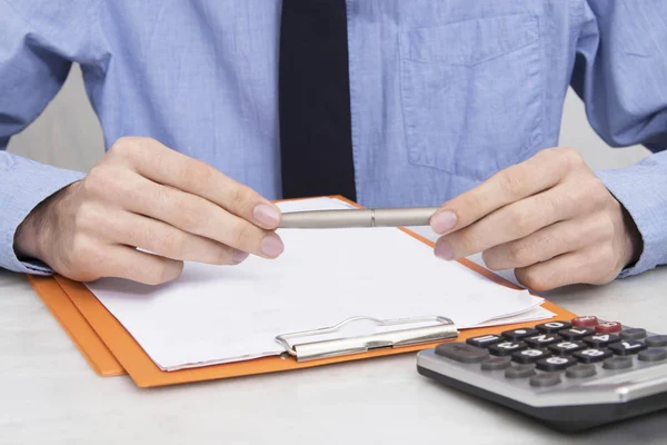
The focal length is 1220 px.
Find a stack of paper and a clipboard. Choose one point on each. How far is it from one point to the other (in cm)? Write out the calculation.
Stack of paper: pixel (305, 295), depth ≈ 70.8 cm
Clipboard: pixel (299, 356), depth ≈ 61.9 cm
Gap across the image ≈ 2.6 cm
Depth gap = 70.8 - 61.9 = 8.9 cm
Distance = √(gap across the image² + depth gap²) = √(2.6² + 8.9²) = 9.3 cm
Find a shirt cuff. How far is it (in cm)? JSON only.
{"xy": [643, 209], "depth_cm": 79.5}
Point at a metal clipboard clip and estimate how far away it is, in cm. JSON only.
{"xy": [367, 340], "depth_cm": 63.3}
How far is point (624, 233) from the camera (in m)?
0.795
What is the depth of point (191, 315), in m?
0.680
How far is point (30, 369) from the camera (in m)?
0.627
